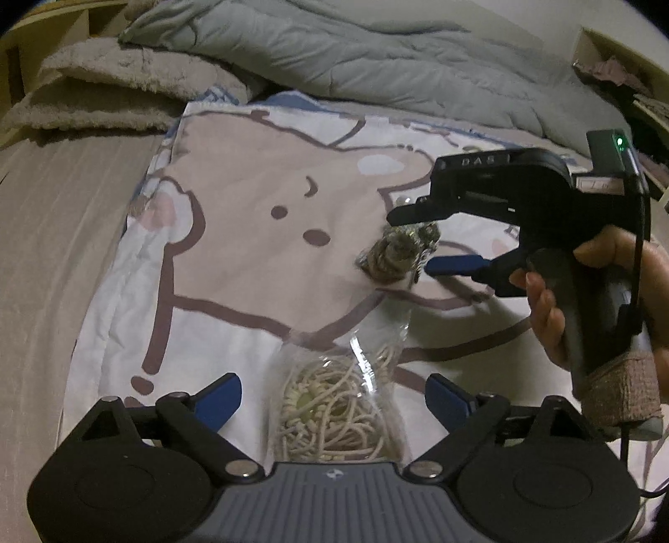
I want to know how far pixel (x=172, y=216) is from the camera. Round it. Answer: 9 in
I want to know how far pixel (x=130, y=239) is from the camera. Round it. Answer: 8 in
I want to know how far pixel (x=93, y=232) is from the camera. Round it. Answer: 10 in
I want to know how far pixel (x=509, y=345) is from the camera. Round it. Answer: 9 in
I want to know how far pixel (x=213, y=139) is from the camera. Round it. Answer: 13 in
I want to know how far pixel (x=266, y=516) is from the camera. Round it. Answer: 2 in
